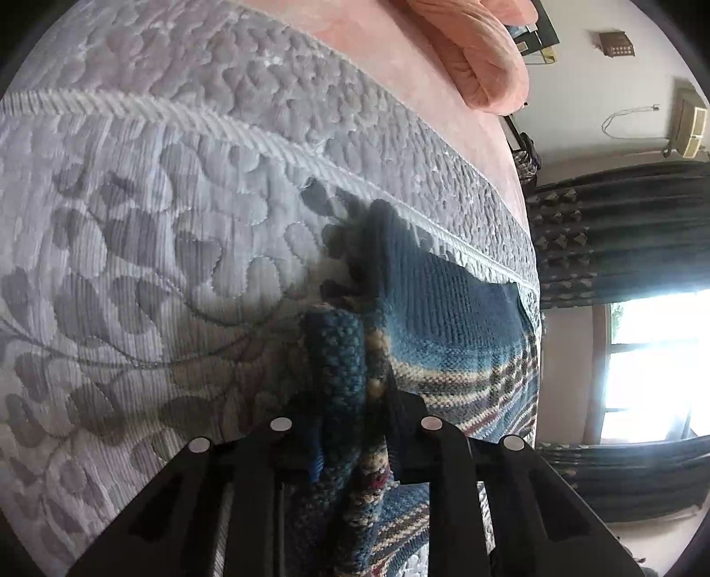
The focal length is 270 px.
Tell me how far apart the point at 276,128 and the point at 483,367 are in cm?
25.3

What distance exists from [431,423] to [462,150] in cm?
40.8

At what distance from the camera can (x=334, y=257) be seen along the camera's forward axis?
0.15 metres

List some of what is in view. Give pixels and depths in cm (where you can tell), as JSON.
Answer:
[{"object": "pink sheet", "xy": [443, 88], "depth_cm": 36.7}, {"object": "bright window", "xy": [657, 369]}, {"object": "grey quilted bedspread", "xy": [147, 231], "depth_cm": 8.2}, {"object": "rolled pink blanket", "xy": [479, 48]}, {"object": "small knitted garment", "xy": [448, 319], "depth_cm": 19.6}]

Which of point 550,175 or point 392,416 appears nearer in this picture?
point 392,416

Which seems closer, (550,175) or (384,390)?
(384,390)

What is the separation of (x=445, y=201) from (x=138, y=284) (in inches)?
11.16

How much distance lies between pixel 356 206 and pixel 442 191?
0.492 feet

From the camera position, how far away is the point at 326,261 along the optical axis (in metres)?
0.14

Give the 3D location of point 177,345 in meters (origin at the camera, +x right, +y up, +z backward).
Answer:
(-0.067, -0.017, -0.086)

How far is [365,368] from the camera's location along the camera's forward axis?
0.10 meters

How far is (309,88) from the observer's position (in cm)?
14.6

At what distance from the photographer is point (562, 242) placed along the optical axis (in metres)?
1.77

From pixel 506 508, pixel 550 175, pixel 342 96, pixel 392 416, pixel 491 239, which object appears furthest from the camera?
pixel 550 175

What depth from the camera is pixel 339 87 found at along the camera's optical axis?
0.551ft

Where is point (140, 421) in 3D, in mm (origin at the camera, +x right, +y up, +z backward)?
(-80, -45, -69)

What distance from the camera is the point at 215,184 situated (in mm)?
104

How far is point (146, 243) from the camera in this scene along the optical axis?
0.08m
